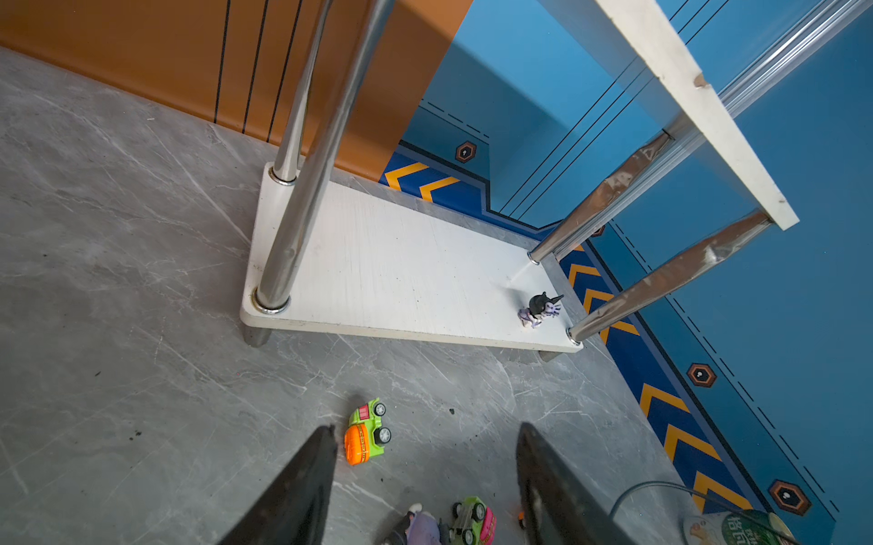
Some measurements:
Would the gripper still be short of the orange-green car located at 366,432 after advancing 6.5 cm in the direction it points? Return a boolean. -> true
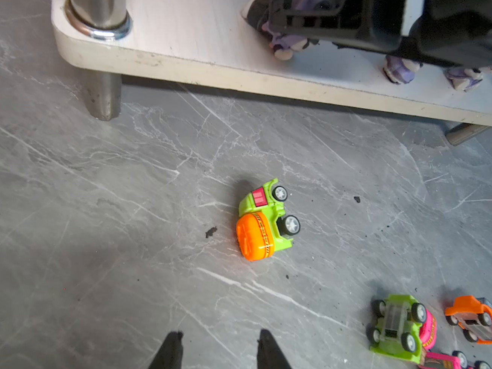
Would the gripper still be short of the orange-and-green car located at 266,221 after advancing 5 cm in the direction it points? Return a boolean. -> true
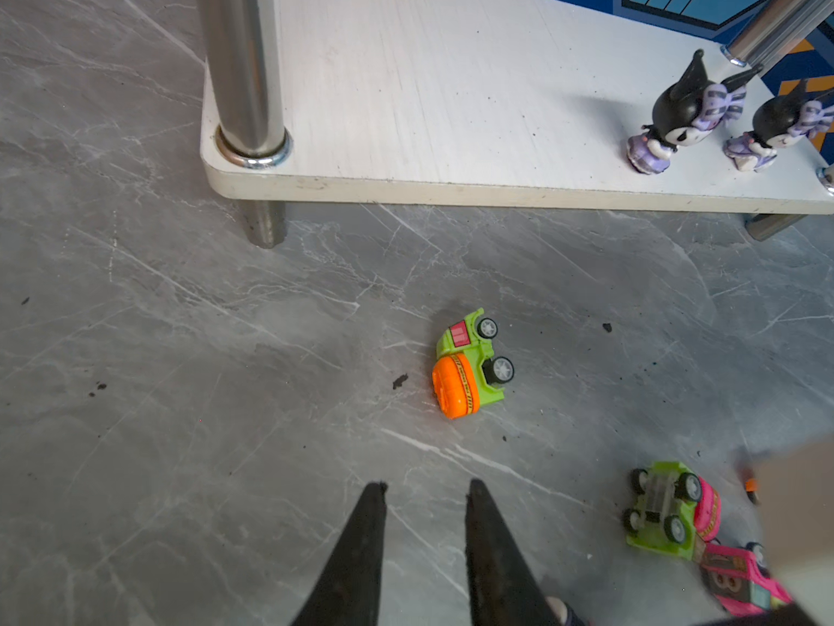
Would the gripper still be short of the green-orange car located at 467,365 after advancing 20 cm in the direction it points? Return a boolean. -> false
